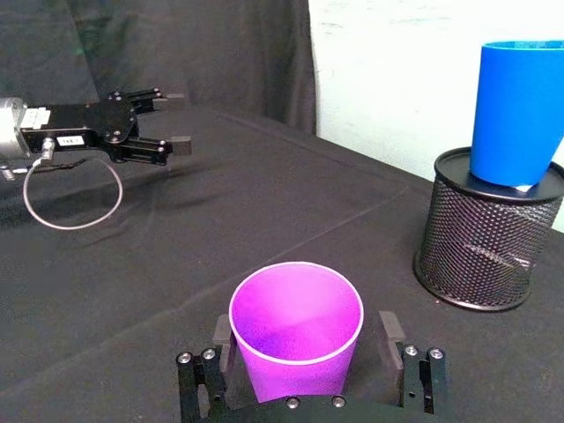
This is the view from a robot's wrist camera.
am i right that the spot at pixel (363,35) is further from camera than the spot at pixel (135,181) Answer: yes
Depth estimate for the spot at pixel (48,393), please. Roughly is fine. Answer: 22 cm
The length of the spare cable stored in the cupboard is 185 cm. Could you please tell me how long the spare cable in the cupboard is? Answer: The spare cable in the cupboard is 185 cm long.
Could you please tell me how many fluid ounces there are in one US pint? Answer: There are 16 US fluid ounces in one US pint.
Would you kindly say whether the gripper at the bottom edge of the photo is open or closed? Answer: It is open.
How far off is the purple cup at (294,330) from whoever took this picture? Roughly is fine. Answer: 21 cm
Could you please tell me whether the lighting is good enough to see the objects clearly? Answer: Yes, the scene is lit well enough for the main objects to be seen clearly.
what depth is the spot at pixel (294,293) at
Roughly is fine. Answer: 20 cm
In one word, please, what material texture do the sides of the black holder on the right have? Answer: Mesh
